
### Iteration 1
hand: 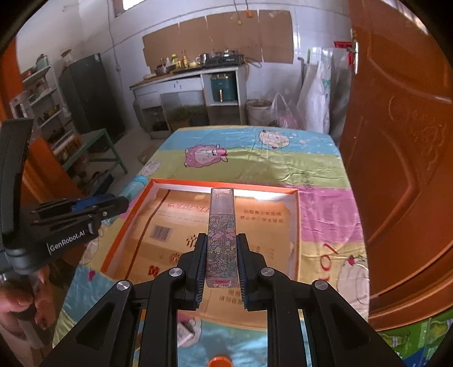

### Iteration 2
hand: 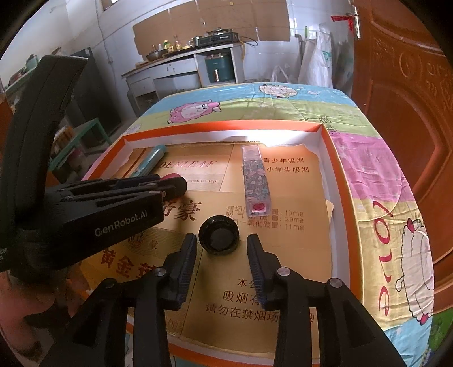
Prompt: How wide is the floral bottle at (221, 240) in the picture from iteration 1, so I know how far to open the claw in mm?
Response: 19 mm

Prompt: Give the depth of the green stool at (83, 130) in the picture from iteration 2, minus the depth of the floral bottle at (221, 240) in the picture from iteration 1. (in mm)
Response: 897 mm

